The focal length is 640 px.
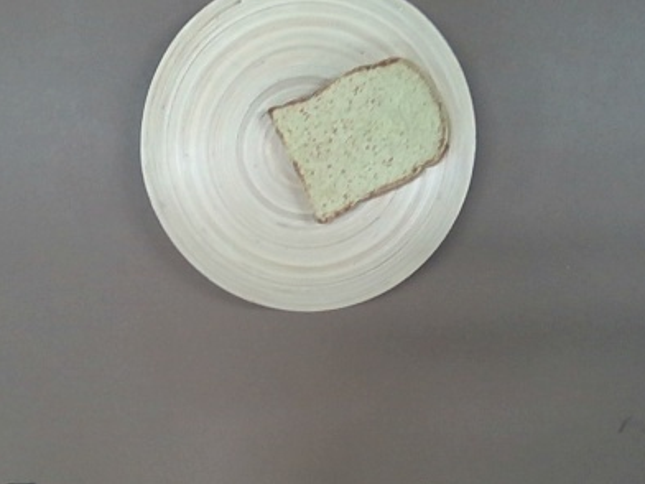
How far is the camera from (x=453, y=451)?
66.8 cm

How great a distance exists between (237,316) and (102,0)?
1.080 feet

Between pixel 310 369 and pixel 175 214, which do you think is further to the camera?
pixel 310 369

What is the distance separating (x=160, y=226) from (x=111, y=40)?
7.17 inches

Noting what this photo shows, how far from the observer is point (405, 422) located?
0.662m

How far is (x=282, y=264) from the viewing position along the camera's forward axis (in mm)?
615

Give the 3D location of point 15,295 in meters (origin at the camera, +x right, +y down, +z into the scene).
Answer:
(-0.314, 0.054, 0.624)

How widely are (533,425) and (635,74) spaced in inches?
13.96

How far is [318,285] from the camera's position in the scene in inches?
24.23

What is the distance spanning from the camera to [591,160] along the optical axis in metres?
0.637

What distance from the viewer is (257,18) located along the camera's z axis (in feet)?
1.901

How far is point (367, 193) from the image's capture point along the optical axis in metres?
0.598

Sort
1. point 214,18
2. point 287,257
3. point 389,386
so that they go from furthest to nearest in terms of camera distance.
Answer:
point 389,386 → point 287,257 → point 214,18

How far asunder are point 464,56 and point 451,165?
0.355ft

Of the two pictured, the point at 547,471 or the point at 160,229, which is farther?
the point at 547,471

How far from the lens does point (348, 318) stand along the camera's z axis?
648mm

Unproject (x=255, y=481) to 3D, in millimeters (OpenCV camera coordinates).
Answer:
(-71, 255, 661)

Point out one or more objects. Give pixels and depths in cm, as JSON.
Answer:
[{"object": "plate", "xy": [214, 162], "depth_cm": 60.2}, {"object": "toast", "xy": [362, 139], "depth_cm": 59.2}]
